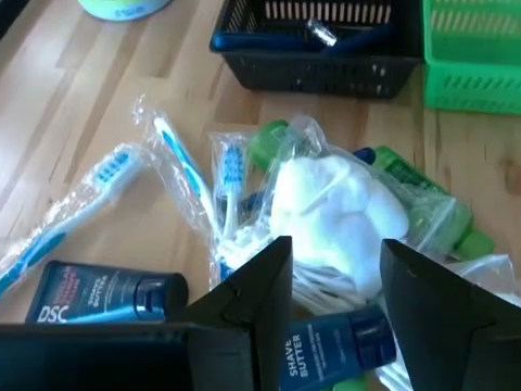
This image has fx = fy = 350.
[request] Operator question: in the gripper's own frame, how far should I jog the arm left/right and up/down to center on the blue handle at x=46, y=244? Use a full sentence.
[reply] The gripper should go 18.3 cm to the left and 5.3 cm down.
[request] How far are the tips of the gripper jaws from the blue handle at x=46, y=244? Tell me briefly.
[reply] Around 22.0 cm, I'd say.
